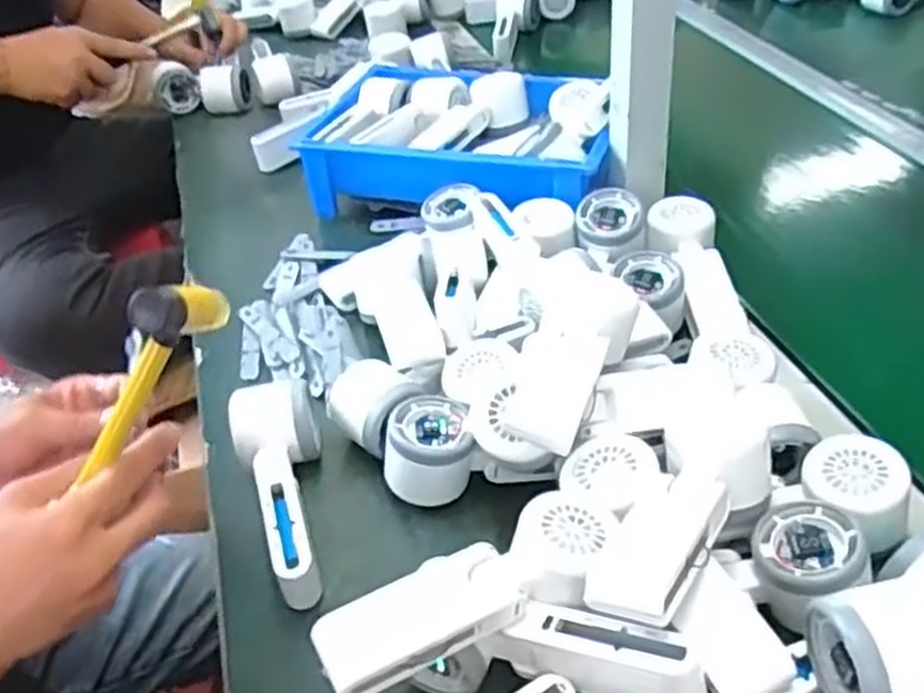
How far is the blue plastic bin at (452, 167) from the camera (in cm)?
87.3
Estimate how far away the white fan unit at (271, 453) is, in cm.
55.9
